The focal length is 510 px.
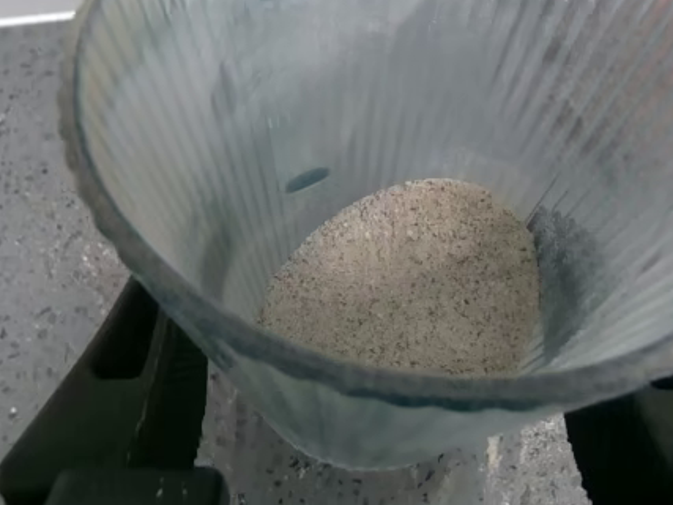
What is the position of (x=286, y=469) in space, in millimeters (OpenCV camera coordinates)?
(-16, 67, 158)

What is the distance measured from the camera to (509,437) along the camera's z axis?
6.49 inches

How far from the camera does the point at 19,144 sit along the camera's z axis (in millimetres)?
211

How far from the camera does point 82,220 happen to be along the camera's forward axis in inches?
7.69

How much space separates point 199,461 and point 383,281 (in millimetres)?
84

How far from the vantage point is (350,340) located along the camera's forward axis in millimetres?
172

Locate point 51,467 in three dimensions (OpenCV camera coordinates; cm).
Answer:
(-3.7, 2.8, 6.5)

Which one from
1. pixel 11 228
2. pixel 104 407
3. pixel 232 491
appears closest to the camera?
pixel 104 407

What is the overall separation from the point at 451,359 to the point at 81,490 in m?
0.131

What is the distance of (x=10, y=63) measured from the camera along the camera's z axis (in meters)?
0.232

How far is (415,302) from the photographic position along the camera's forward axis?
17.9cm

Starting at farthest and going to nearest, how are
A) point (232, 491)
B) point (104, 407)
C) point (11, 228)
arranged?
point (11, 228) → point (232, 491) → point (104, 407)

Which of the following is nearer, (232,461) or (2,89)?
(232,461)

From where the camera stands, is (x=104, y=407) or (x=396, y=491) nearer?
(x=104, y=407)

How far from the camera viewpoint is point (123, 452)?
0.221 feet

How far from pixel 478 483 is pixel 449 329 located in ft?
0.160

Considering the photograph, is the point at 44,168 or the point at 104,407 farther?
the point at 44,168

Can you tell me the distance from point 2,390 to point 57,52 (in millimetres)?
158

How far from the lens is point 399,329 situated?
0.175 m

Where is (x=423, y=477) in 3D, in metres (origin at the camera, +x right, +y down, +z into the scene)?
(0.027, 0.070, 0.159)

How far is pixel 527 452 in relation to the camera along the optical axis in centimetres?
16.3

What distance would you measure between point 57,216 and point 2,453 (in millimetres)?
86

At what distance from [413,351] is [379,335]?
0.013m
